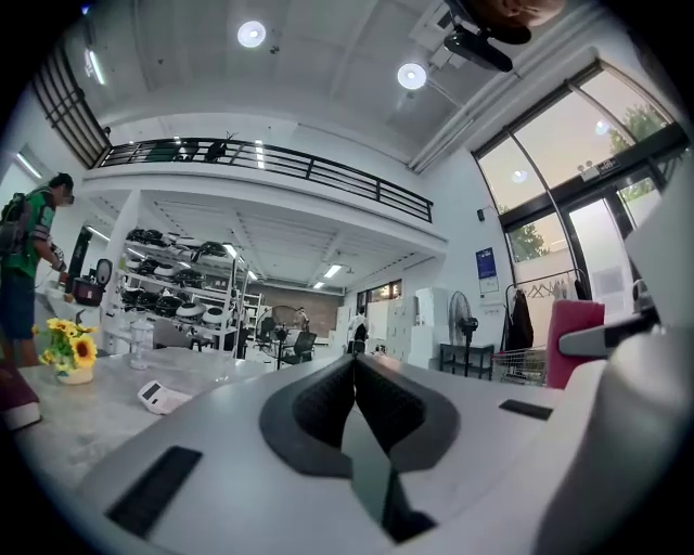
Estimate depth: the surface at (344, 150). A rough figure will do. 314 centimeters.
How far does the camera sit from the surface at (398, 155)? A rough figure will do. 362 centimeters.
Using depth, how far is the surface at (452, 371) from the surface at (344, 150)? A rough figure will do. 490 centimeters.
depth from camera for the surface at (232, 353)
A rough figure will do. 186 centimeters.
